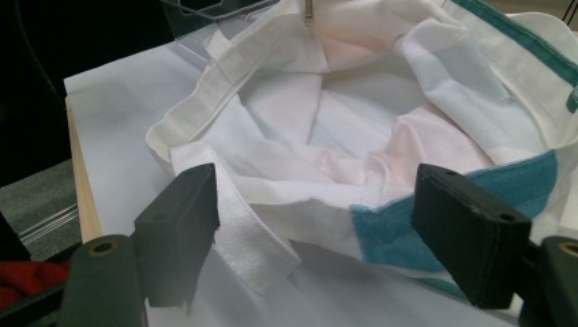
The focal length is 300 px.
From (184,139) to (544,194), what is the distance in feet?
0.777

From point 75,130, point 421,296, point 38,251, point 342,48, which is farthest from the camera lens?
point 38,251

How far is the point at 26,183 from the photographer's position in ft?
4.535

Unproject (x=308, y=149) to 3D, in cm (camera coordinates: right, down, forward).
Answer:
(1.6, -1.1, 23.8)

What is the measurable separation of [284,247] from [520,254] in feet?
0.283

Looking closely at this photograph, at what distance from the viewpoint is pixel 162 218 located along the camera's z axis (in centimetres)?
7.0

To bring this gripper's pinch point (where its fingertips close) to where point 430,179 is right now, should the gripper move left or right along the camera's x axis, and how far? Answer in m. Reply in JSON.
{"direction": "right", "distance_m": 0.031}

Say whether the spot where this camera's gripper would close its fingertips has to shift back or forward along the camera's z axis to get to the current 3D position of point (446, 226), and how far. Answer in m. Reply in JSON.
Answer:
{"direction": "back", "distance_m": 0.037}

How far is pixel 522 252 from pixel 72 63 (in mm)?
1293

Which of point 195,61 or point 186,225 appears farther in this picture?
point 195,61

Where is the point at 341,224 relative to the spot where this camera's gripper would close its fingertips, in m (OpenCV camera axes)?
(0.016, 0.022, 0.027)

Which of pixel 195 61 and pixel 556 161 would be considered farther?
pixel 195 61

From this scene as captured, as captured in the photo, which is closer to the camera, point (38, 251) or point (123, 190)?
point (123, 190)

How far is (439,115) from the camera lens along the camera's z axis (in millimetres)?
212

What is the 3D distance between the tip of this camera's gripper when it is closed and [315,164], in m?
0.112

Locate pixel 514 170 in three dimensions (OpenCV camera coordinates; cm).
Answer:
(9.6, 0.3, 12.5)

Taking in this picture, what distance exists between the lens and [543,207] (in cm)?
13.9

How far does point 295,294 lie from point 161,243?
118mm

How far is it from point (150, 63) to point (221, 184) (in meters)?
0.438

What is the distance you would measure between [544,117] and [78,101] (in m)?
0.516

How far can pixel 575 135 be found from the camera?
0.132 metres

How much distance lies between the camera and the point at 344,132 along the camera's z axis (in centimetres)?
25.7

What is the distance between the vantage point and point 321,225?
148 mm

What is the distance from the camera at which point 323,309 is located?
15.8 cm

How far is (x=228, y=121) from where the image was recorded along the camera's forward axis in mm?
238

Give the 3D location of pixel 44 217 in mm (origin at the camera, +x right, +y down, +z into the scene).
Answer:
(-988, 220, 1190)

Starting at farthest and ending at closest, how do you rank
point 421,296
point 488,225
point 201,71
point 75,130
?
1. point 201,71
2. point 75,130
3. point 421,296
4. point 488,225
